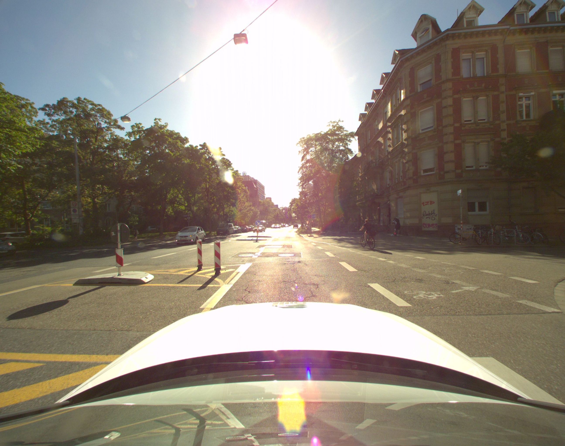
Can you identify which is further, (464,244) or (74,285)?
(464,244)

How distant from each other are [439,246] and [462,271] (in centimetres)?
696

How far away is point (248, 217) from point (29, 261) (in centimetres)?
4677

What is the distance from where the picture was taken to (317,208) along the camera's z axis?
47.7m

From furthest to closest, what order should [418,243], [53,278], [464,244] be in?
[418,243]
[464,244]
[53,278]

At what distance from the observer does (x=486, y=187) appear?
16.3m

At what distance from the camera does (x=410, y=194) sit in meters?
18.6

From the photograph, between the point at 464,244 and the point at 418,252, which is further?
the point at 464,244

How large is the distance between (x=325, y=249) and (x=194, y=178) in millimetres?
21143

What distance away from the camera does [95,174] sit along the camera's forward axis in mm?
19649

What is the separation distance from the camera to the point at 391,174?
73.8 feet

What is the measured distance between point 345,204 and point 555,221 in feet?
59.9

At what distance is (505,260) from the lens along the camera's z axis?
7.64 metres

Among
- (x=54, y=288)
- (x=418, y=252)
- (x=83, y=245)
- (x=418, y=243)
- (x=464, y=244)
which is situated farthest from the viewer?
(x=83, y=245)

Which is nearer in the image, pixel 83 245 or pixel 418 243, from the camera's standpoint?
pixel 418 243

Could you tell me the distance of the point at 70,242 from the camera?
746 inches

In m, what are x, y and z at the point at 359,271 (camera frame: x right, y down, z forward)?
(2.28, 1.53, 6.55)

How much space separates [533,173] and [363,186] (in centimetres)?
1971

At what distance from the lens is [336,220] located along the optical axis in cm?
3359

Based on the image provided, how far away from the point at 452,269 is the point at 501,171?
15823mm

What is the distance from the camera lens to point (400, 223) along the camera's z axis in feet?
62.8

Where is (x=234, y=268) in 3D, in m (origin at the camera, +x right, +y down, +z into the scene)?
(-1.79, 1.60, 7.33)

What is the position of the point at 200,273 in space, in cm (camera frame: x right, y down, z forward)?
(-278, 166, 684)
